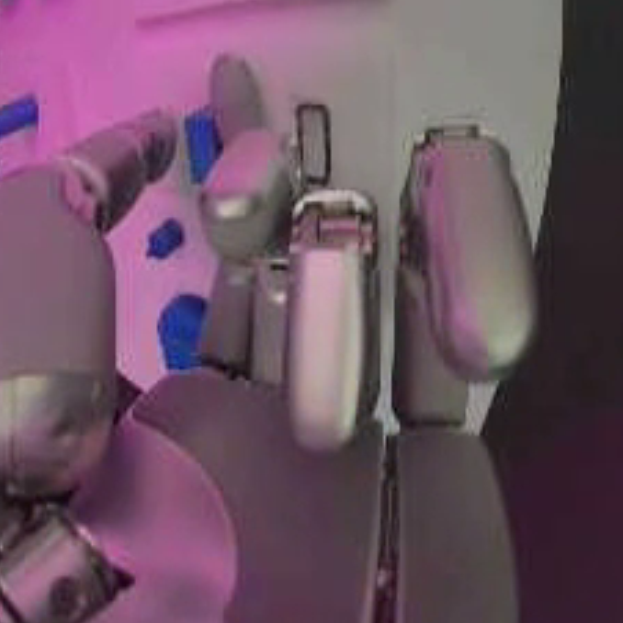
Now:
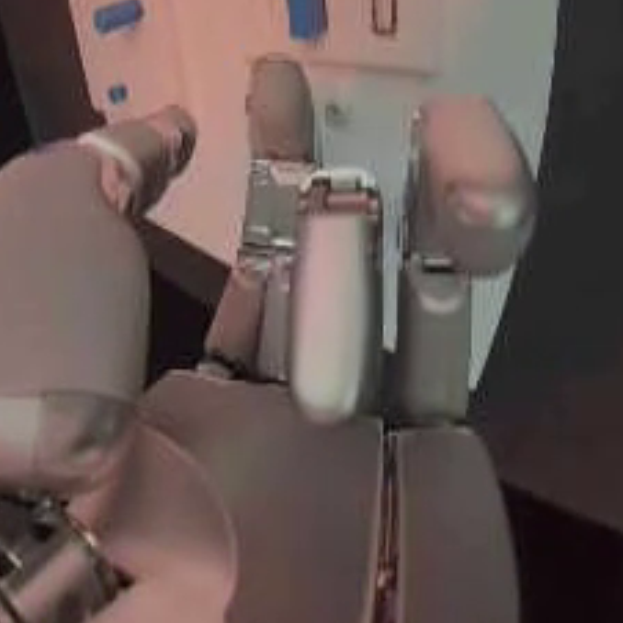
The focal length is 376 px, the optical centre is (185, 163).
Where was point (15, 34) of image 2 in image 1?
out of view
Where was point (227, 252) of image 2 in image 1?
[145, 378]
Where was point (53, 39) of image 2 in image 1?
out of view
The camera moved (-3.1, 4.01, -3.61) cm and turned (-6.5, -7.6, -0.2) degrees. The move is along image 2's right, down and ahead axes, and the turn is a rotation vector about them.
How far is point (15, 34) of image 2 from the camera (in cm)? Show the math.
In image 1: out of view, so can't triangulate
Estimated depth ≈ 53.7 cm
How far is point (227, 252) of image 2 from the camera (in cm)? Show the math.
In image 1: (145, 378)
Lens distortion: too large to triangulate
Estimated depth ≈ 32.9 cm
